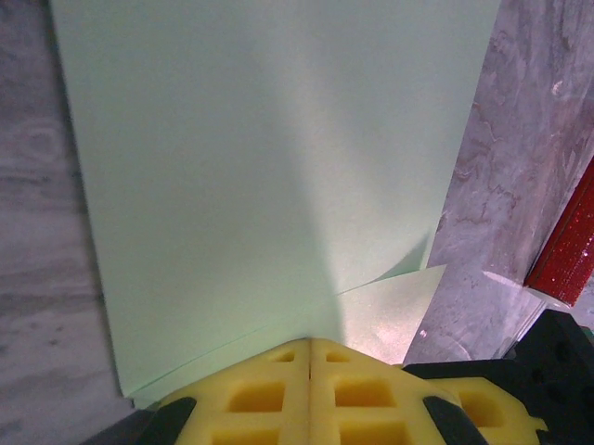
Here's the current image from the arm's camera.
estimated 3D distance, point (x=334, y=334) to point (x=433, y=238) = 54 mm
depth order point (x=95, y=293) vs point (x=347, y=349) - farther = point (x=347, y=349)
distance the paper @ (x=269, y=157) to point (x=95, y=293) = 34 mm
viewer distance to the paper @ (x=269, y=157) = 63 mm
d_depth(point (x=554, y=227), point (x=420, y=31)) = 248 mm
